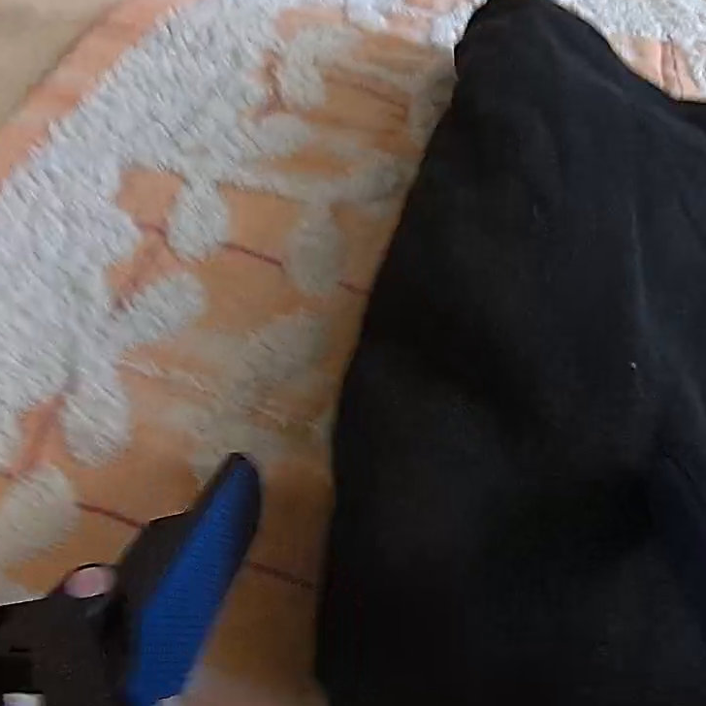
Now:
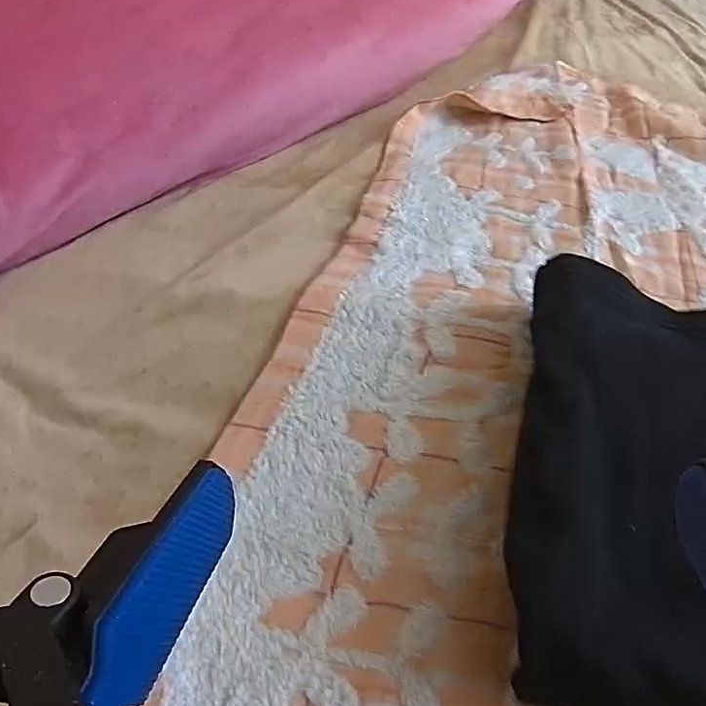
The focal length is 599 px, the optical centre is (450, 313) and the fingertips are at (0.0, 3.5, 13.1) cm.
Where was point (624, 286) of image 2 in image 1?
[603, 48]
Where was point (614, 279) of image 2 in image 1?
[590, 36]
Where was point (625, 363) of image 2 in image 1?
[609, 124]
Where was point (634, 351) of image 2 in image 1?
[622, 114]
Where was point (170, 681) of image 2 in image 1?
out of view
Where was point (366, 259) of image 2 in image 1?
out of view
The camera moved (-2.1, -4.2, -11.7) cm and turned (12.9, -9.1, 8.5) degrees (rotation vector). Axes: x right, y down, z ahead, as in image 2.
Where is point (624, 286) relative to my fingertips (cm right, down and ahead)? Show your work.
In image 1: (603, 48)
Lens distortion: too large to triangulate
Depth by eye: about 30.7 cm
Right of the camera: about 9.2 cm
Down from the camera: about -1.4 cm
Offset = (right, down, depth) - fingertips = (9.2, -1.4, 30.7) - (0.0, 3.5, 13.1) = (9.2, -4.9, 17.6) cm
Would the fingertips close on that exact spot? no
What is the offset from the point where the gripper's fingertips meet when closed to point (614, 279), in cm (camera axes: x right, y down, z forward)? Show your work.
In image 1: (590, 36)
Lens distortion: too large to triangulate
Depth by eye: about 30.7 cm
Right of the camera: about 8.6 cm
Down from the camera: about -1.8 cm
Offset = (right, down, depth) - fingertips = (8.6, -1.8, 30.7) - (0.0, 3.5, 13.1) = (8.6, -5.3, 17.6) cm
Would the fingertips close on that exact spot? no
